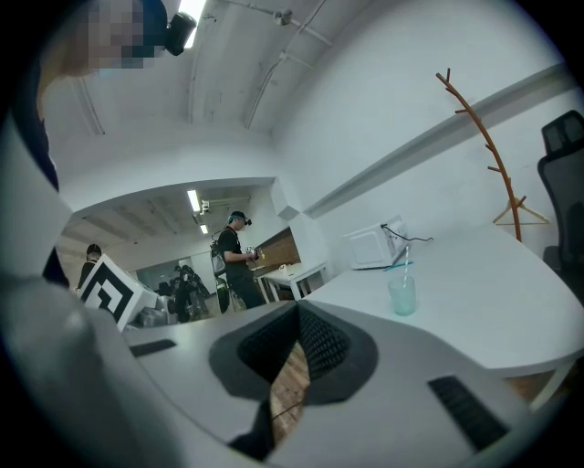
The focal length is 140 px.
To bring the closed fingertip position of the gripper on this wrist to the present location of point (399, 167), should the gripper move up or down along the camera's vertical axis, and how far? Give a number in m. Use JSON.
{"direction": "up", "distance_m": 0.610}

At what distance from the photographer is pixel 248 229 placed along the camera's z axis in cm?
452.4

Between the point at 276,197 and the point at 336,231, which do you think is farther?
the point at 276,197

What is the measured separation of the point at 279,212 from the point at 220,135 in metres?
1.51

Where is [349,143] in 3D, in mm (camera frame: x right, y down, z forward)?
(521, -842, 1140)

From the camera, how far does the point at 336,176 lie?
4.496ft

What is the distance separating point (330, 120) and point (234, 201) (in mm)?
3458

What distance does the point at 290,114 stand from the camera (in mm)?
1676

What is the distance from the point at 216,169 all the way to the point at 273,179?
2.744ft

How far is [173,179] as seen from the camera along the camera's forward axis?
125.8 cm

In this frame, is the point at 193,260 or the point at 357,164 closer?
the point at 357,164

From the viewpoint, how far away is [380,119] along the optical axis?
0.84 metres

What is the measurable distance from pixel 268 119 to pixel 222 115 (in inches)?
30.82

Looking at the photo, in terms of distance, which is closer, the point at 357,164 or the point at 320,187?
the point at 357,164

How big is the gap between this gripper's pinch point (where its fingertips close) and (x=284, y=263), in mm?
3190

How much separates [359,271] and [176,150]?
7.985 ft

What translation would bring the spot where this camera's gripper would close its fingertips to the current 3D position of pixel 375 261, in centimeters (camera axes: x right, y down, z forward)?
(47.9, 12.4, 63.0)

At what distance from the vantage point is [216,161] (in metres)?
1.58

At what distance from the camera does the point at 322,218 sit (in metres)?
1.90

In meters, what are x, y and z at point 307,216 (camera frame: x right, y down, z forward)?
(0.166, -0.225, 1.961)

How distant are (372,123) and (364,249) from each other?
106.4cm

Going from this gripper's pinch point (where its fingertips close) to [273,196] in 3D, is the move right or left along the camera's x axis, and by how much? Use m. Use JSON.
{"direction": "left", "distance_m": 0.353}

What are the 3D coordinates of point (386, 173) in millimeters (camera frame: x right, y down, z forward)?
(833, -537, 1074)

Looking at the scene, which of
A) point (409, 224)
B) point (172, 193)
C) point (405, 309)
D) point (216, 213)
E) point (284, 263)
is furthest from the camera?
point (216, 213)

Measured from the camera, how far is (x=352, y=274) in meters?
0.83

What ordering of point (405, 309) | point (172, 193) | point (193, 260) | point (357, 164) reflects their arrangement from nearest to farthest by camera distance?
point (405, 309), point (357, 164), point (172, 193), point (193, 260)

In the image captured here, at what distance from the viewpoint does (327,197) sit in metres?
1.64
